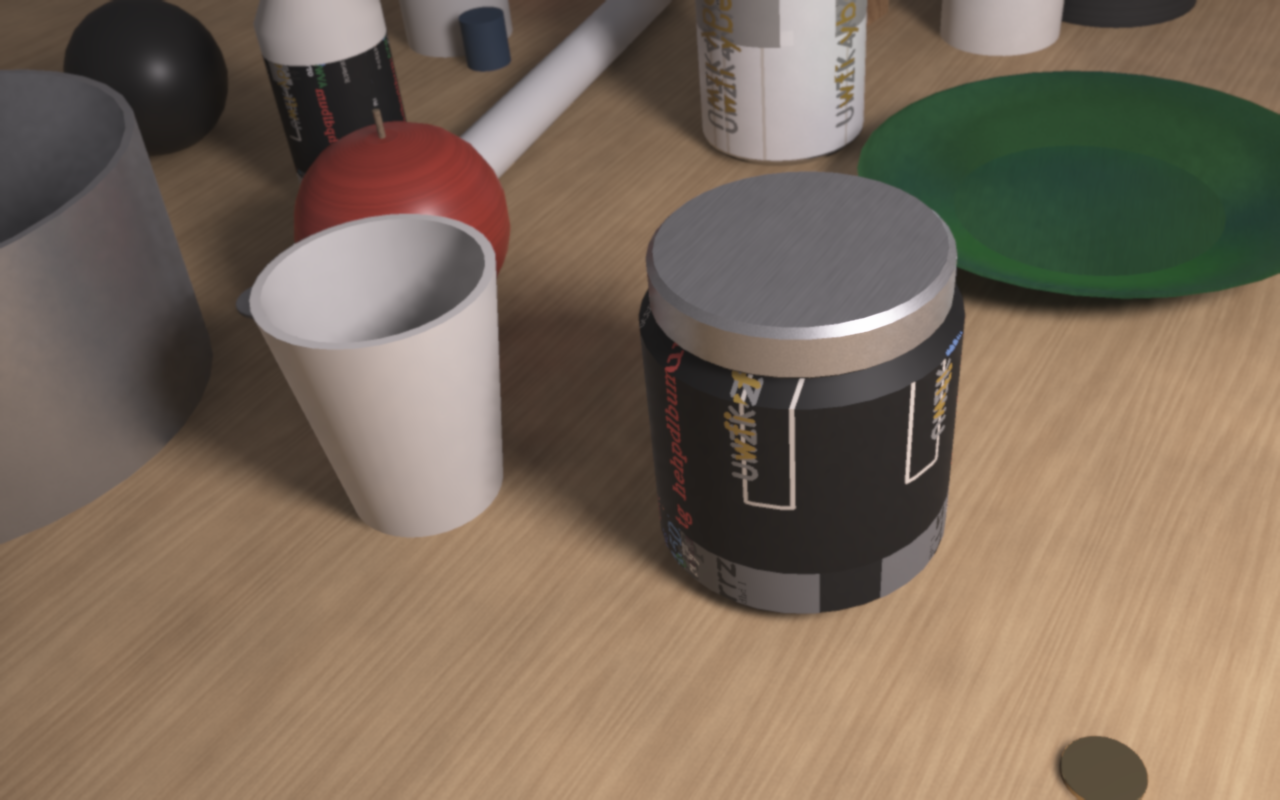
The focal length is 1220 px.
1. The coin at (1103,770) closer than the plate at (1093,181)?
Yes.
2. Identify whichever of the ball at (154,68) and the cup at (399,389) lies farther from the camera.
The ball.
3. If I'm looking through this camera, how far away is the surface at (503,394) (centimeters)?
43.3 centimeters.
4. Can you estimate how far the ball at (154,68) is from the plate at (1093,181) (centimeters)?
41.8 centimeters.
5. Distance of the surface at (788,459) from the lens (centimeters)?
30.0 centimeters.
6. Which one is more in the foreground, the surface at (120,22) or the surface at (43,643)?
The surface at (43,643).
